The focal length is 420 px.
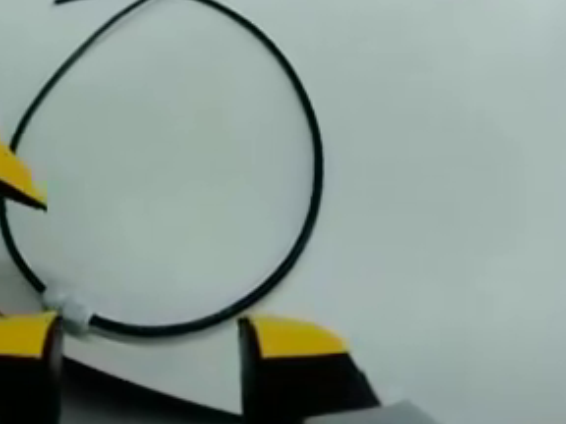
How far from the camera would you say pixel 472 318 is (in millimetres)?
225

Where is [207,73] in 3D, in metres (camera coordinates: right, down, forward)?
(-0.059, -0.113, 0.319)

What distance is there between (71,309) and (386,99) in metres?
0.263

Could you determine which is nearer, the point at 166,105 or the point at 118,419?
the point at 118,419

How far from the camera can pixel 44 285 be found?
21.8 centimetres

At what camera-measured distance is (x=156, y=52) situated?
335mm

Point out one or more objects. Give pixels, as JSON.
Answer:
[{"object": "cable", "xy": [317, 150]}, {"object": "gland", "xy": [65, 307]}]

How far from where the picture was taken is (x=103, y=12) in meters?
0.371

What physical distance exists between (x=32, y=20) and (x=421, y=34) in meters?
0.424

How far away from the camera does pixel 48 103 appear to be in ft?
0.989

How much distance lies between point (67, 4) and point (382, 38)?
35.1cm

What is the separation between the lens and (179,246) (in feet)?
0.796

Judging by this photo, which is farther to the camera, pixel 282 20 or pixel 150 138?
pixel 282 20

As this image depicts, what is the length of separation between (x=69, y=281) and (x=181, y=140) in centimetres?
12.6

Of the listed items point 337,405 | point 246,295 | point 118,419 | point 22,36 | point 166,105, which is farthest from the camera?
point 22,36

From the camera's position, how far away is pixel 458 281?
0.237m

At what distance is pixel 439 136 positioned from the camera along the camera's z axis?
291 mm

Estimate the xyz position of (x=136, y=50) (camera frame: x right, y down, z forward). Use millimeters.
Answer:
(-129, -147, 336)
